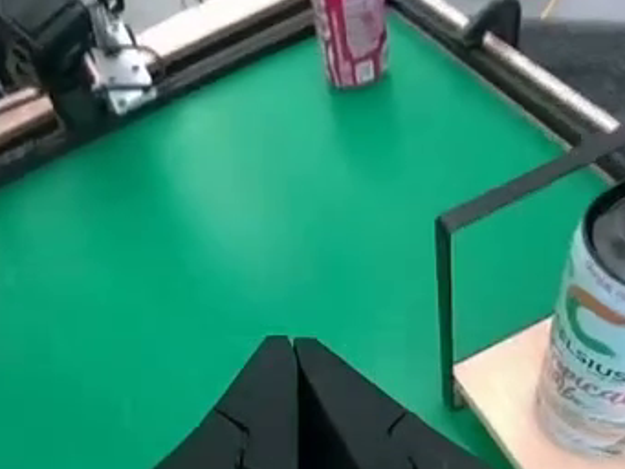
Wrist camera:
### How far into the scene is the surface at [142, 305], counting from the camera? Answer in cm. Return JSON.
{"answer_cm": 50.9}

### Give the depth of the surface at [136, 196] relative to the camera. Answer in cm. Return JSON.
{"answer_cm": 60.4}

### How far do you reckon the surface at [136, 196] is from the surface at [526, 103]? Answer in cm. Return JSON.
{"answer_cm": 38.4}

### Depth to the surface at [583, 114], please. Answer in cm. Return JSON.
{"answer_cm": 52.7}

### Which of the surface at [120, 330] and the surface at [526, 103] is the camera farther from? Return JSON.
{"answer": "surface at [526, 103]"}

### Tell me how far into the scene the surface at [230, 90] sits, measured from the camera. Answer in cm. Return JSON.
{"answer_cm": 69.5}

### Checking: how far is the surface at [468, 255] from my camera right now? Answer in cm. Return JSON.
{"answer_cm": 49.0}

